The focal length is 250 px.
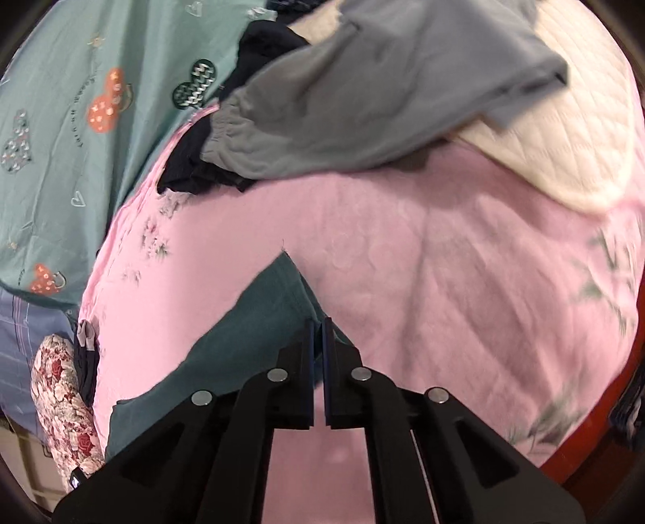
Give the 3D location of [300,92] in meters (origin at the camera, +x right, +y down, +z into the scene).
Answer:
(-0.021, -0.188, 0.226)

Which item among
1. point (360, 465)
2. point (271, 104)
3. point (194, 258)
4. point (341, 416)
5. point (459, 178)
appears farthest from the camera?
point (194, 258)

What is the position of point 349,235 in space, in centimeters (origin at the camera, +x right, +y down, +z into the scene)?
(2.4, -2.2, 19.5)

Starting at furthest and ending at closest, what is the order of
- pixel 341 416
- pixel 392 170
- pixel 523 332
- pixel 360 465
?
1. pixel 392 170
2. pixel 360 465
3. pixel 523 332
4. pixel 341 416

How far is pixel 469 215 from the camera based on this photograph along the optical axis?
0.142 metres

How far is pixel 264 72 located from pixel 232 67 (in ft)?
1.193

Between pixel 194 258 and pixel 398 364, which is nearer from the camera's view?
pixel 398 364

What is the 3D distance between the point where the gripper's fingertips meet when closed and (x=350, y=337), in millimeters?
38

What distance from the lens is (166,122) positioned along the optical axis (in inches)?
17.74

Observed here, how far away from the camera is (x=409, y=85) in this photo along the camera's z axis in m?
0.147

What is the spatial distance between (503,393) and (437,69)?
0.209 m

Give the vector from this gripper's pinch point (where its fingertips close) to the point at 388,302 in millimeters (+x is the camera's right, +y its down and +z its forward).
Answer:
(44, -11, 25)

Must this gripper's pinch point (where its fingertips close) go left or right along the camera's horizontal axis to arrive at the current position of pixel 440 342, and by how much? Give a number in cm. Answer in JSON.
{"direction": "right", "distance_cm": 6.7}

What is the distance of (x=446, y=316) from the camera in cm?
12.5

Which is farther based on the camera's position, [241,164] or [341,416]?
[241,164]

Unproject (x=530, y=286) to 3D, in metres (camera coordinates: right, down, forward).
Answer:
(0.113, 0.013, 0.096)

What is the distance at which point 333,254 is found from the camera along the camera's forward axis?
19.4 centimetres

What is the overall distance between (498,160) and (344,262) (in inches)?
5.72

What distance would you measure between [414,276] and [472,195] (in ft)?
0.257

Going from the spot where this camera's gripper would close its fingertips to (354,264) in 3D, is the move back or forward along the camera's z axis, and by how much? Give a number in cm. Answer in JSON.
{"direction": "forward", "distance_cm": 5.1}

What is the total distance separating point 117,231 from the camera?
0.484 metres

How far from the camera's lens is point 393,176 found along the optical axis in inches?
7.88

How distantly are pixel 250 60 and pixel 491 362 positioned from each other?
43.0 centimetres

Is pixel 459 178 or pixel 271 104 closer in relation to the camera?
pixel 459 178

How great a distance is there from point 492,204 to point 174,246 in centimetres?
40.3

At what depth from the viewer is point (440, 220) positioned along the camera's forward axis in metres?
0.155

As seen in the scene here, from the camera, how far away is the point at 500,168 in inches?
5.88
